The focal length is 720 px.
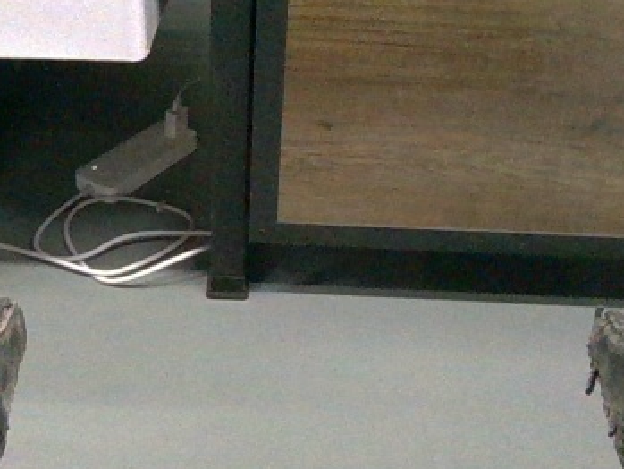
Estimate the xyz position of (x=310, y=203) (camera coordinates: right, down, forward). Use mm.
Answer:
(-3, -36, 802)

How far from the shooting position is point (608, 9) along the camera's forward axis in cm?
67.9

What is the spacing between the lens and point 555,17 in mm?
681

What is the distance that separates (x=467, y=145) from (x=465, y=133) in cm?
1.6

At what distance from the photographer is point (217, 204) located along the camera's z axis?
781mm

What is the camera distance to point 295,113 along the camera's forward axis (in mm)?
730

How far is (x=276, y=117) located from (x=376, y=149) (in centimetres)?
11.4

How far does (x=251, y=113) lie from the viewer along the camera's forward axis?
72.1cm

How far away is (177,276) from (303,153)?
25.7 cm

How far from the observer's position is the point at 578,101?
2.420ft

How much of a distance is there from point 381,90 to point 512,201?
0.21 meters

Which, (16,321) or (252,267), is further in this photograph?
(252,267)

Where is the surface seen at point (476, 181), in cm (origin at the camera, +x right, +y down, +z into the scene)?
(17.7, -5.8, 79.2)

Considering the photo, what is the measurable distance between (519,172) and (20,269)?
2.024ft

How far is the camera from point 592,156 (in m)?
0.78

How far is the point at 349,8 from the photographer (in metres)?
0.67

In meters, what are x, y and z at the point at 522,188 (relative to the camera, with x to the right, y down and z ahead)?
(0.229, -0.051, 0.802)

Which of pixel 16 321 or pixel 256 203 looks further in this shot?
pixel 256 203

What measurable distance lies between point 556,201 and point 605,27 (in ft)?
0.66

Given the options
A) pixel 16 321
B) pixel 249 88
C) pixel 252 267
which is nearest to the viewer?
pixel 16 321

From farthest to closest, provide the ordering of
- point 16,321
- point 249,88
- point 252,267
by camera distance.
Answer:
point 252,267, point 249,88, point 16,321

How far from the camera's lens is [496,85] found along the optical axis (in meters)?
0.72
